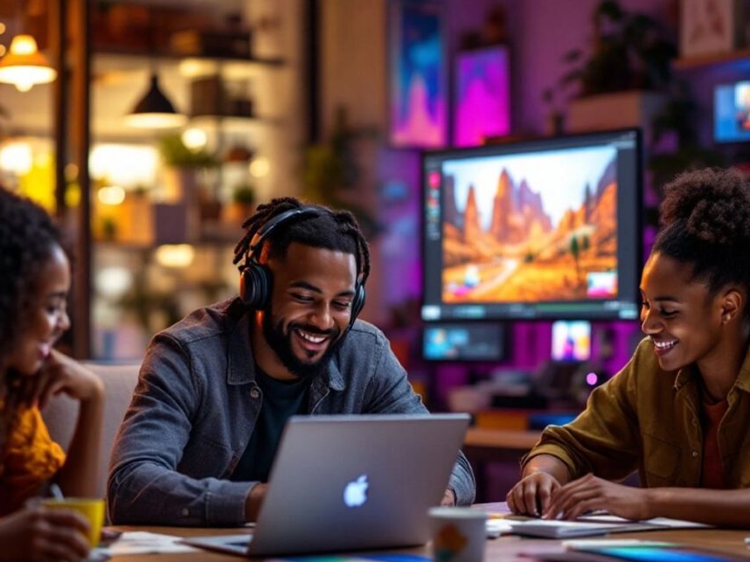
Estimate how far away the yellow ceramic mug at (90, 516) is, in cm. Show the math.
Edge pixels: (44, 499), (98, 546)
True size ≈ 8.3 cm
Size in the image = √((98 − 44)² + (546 − 499)²) = 72 px
Focal length ≈ 1420 px
Depth = focal length × true size ÷ size in the image = 1420 × 8.3 ÷ 72 = 163.7 cm
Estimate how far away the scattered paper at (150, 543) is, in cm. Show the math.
Edge pixels: (105, 552), (196, 548)
True size ≈ 11.6 cm
Size in the image = √((196 − 105)² + (552 − 548)²) = 91 px
Depth = focal length × true size ÷ size in the image = 1420 × 11.6 ÷ 91 = 181.0 cm
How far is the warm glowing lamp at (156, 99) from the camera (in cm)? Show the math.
Edge pixels: (126, 117), (185, 117)
True size ≈ 26.8 cm
Size in the image = 185 − 126 = 59 px
Depth = focal length × true size ÷ size in the image = 1420 × 26.8 ÷ 59 = 645.0 cm
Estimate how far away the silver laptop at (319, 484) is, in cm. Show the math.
Edge pixels: (203, 541), (468, 417)
True size ≈ 36.1 cm
Size in the image = √((468 − 203)² + (541 − 417)²) = 293 px
Depth = focal length × true size ÷ size in the image = 1420 × 36.1 ÷ 293 = 175.0 cm
